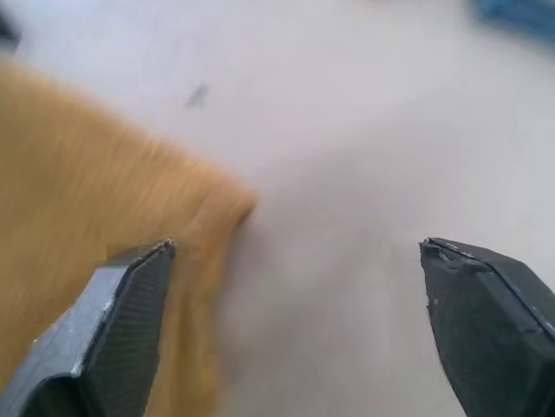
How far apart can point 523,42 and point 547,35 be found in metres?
0.011

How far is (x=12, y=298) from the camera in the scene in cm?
9.8

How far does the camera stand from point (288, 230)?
0.416 feet

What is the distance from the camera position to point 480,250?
84mm

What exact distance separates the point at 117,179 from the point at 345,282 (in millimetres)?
78

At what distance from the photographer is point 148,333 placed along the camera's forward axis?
0.077m

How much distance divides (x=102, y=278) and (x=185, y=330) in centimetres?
3.9

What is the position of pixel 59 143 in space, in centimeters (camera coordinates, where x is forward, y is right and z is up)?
(12.6, -7.3, 2.2)

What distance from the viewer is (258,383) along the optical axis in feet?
0.339

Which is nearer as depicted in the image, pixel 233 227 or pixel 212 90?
pixel 233 227

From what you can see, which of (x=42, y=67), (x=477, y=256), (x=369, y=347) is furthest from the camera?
(x=42, y=67)

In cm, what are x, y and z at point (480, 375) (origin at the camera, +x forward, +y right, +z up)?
(7.2, 3.7, -3.1)

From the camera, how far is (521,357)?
2.46 inches

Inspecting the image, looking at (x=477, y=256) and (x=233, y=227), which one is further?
(x=233, y=227)

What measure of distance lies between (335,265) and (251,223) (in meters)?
0.030

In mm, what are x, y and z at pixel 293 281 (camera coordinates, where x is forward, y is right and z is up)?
(119, 5, -22)

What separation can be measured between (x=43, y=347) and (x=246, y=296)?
62mm

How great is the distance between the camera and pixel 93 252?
0.108 m

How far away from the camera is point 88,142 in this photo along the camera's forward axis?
12.6 cm

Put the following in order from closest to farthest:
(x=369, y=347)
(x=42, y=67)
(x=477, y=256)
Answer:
(x=477, y=256)
(x=369, y=347)
(x=42, y=67)

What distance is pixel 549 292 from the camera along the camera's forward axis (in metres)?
0.069

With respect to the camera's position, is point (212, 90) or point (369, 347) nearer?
point (369, 347)

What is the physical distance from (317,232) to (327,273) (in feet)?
0.047
